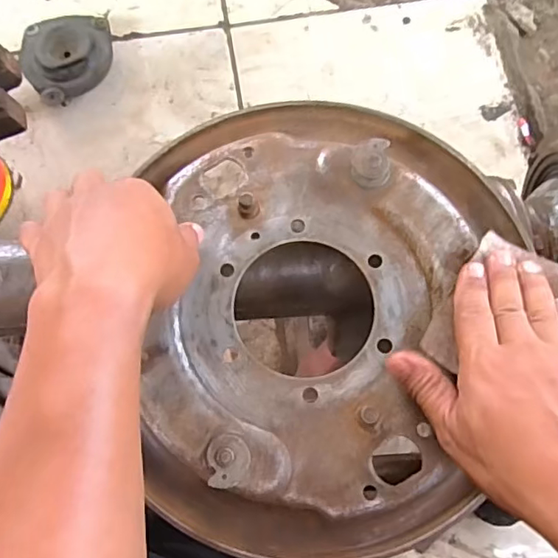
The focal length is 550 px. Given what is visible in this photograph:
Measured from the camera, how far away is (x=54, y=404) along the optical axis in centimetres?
21.4

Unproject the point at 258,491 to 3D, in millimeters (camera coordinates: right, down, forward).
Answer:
(-13, 128, 328)

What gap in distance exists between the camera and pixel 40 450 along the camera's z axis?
20.7cm

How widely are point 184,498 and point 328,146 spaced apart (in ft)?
0.836

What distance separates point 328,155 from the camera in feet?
1.287

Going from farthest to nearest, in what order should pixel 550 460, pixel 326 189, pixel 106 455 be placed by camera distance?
pixel 326 189, pixel 550 460, pixel 106 455

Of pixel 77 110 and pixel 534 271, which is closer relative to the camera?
pixel 534 271

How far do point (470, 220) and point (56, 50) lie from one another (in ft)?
2.101

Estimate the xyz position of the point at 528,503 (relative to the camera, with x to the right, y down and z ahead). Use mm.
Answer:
(115, 104, 260)

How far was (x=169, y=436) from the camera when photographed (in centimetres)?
33.9

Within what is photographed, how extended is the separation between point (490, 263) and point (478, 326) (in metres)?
0.059

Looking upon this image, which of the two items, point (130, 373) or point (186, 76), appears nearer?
point (130, 373)

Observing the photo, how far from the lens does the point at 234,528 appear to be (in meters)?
0.328

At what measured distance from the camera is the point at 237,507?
329mm

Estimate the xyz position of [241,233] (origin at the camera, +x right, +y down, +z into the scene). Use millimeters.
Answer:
(-26, -31, 380)

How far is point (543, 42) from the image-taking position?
864 mm

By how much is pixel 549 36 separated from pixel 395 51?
23.5cm

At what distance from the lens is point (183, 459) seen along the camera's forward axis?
336mm

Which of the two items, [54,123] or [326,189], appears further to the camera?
[54,123]

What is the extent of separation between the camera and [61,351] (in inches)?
8.70

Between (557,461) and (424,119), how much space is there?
654 mm

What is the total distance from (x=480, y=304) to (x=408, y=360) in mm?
56

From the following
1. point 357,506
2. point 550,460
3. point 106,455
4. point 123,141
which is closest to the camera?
point 106,455
